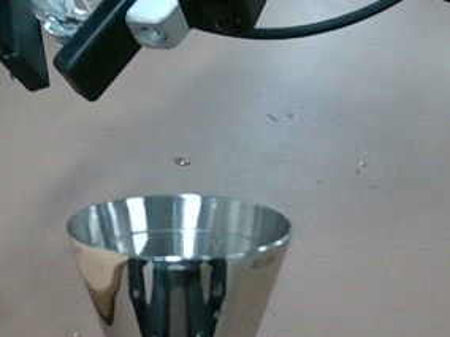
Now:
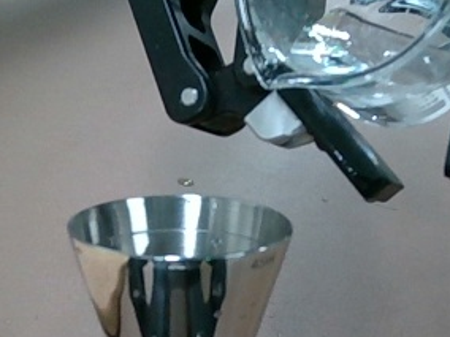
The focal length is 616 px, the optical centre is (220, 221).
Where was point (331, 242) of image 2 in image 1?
[326, 222]
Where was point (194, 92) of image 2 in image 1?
moved
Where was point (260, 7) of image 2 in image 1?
moved
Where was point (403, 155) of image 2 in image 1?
[398, 139]
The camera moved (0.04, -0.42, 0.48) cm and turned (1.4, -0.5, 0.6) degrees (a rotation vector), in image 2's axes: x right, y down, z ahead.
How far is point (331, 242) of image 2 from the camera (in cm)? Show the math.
Match in image 1: (326, 222)
Lens distortion: small
With the camera's turn undone = (326, 222) rotated by (-1.4, 0.5, -0.6) degrees = (332, 236)
Shift in y = 236 − 242 = -6 px, too small to triangulate
Depth by eye ≈ 38.9 cm
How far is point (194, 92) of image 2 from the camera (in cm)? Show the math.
Match in image 1: it moved, so can't triangulate
Depth by eye ≈ 19.5 cm
